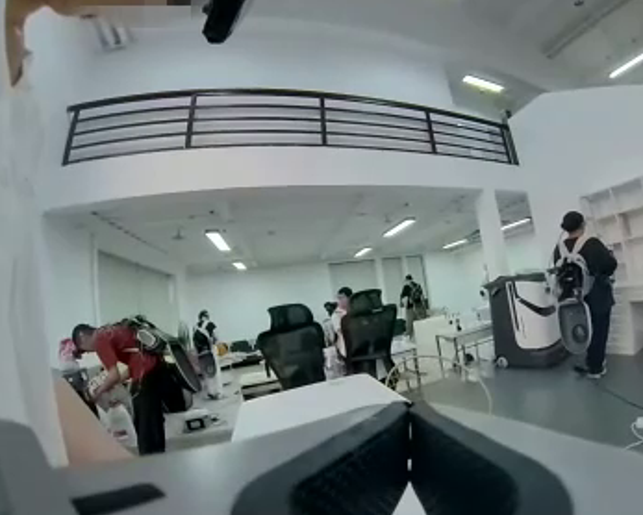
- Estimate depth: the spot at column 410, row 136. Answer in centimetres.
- I'd estimate 365.1 cm.
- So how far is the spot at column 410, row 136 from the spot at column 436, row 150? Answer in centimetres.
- That's roughly 44.0 cm.
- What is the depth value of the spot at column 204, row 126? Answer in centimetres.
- It's roughly 326.3 cm from the lens.
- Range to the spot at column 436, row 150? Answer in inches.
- Roughly 144.0 in from the viewpoint.
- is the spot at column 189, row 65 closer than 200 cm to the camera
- no
